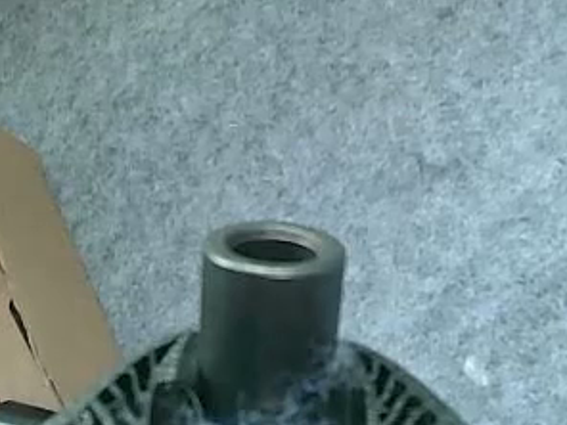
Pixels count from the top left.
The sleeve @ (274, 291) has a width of 0.018 m.
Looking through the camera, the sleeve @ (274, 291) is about 0.107 m away.
